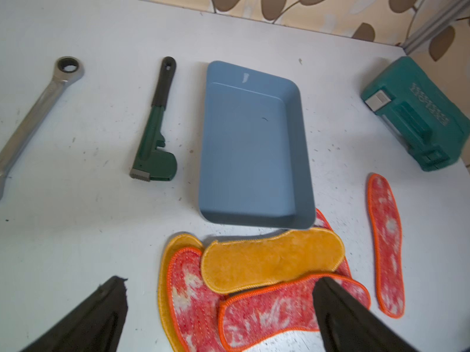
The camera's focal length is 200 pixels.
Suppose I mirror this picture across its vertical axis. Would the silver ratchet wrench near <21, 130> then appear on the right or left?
Right.
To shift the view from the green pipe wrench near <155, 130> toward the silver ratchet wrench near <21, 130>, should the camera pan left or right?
Left.
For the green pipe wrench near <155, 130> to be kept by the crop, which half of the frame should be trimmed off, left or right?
Right.
